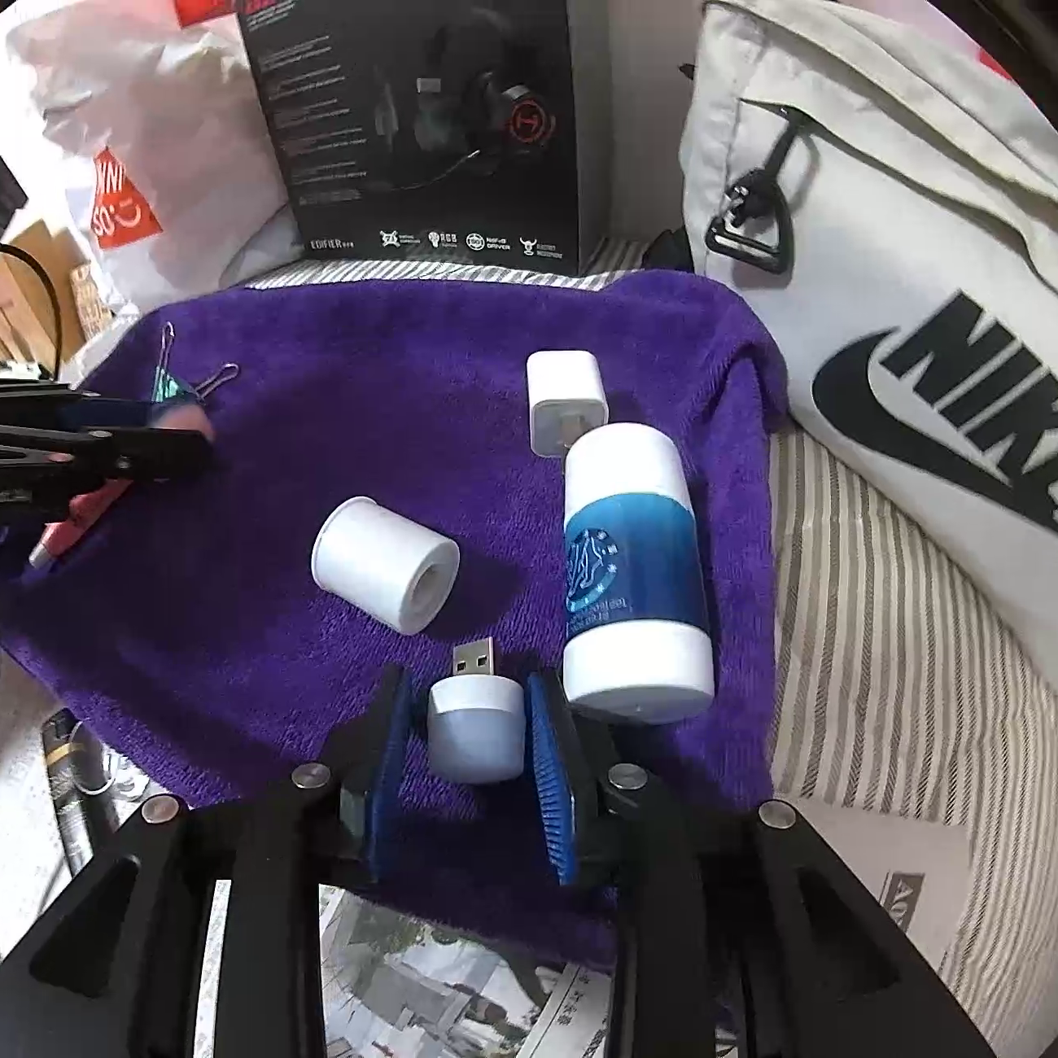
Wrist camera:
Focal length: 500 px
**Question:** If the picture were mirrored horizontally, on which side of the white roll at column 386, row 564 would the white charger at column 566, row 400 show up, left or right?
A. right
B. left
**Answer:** B

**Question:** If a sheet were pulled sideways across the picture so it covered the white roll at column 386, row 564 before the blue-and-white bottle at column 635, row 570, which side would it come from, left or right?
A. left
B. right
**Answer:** A

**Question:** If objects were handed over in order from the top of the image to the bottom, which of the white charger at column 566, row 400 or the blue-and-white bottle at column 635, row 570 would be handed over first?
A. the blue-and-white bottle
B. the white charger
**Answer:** B

